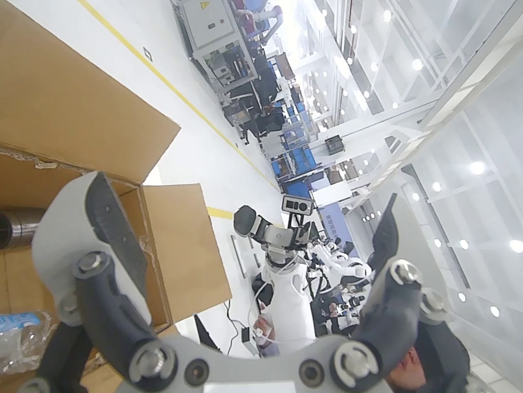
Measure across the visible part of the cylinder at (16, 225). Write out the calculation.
Real size: about 5.1 cm
Edge pixels: (15, 209), (18, 247)
Apparent size = sqrt((18 - 15)^2 + (247 - 209)^2) = 38 px
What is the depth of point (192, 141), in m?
3.050
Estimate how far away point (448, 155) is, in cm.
692.5
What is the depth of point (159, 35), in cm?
321.4
